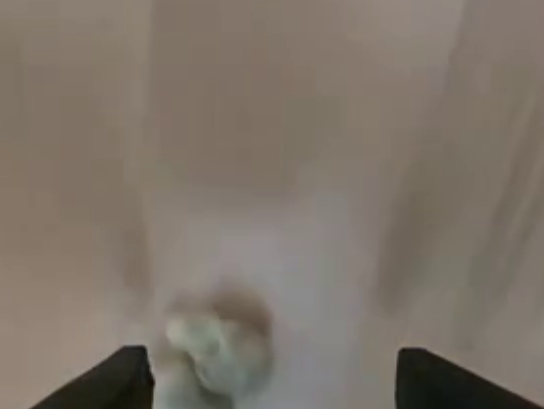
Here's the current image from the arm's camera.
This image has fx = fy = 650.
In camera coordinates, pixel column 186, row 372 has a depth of 4.8 inches.
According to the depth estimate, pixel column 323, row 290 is 4.6 inches from the camera.
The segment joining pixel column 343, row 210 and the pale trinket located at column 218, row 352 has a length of 1.4 inches.
